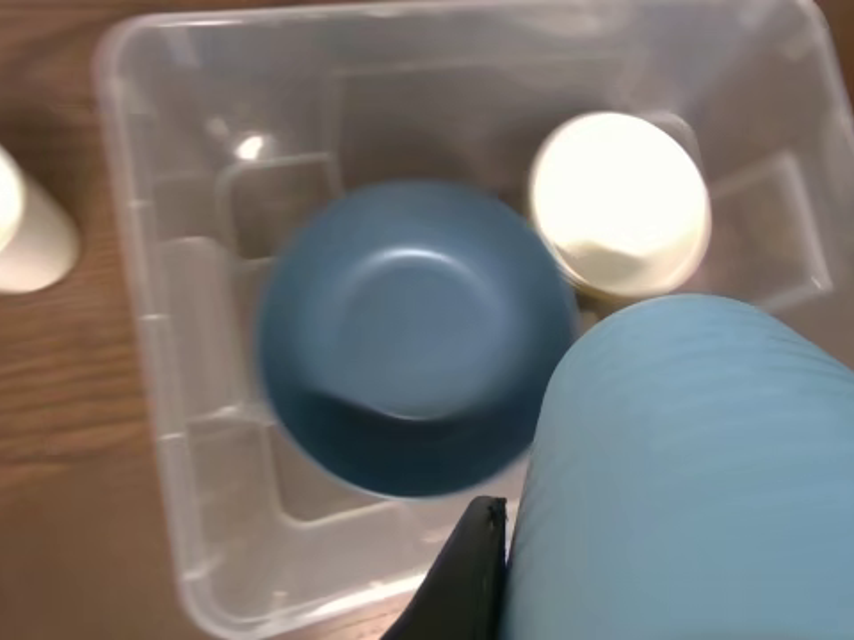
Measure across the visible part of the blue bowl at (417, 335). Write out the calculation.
Real size ≈ 17.0 cm
Edge pixels: (348, 483), (473, 188)
Size in pixels = √((473 - 348)² + (483 - 188)²) = 320 px
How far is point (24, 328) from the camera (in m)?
0.344
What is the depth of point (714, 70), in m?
0.400
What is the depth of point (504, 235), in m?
0.338
